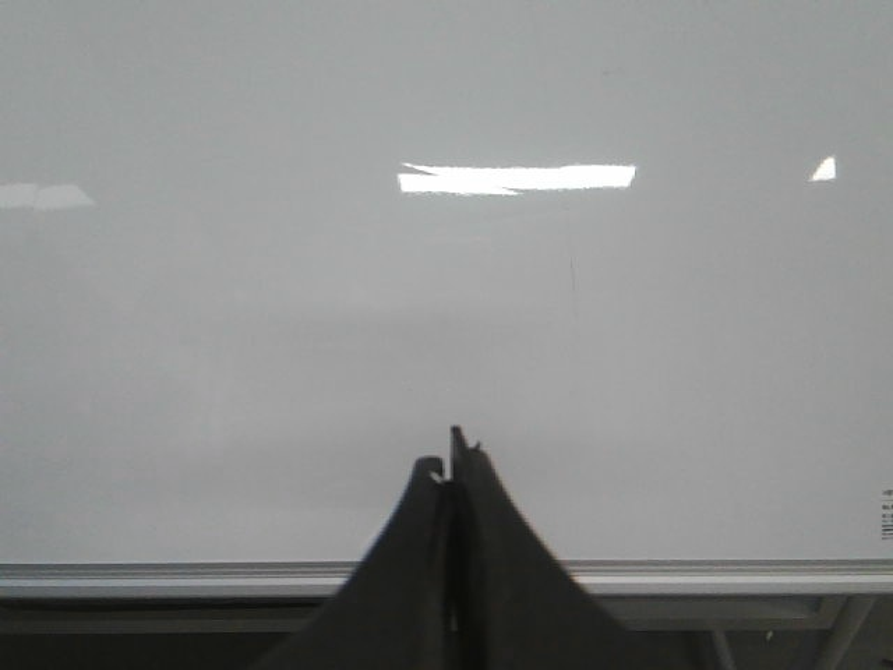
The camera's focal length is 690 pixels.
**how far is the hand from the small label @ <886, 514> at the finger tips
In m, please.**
0.338 m.

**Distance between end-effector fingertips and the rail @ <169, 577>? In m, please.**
0.324 m.

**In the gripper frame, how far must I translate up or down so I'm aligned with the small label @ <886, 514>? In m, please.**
0.149 m down.

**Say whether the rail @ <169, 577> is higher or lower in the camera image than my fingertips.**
Lower.

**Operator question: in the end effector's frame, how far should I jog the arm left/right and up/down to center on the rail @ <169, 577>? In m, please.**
0.154 m left and 0.195 m down.

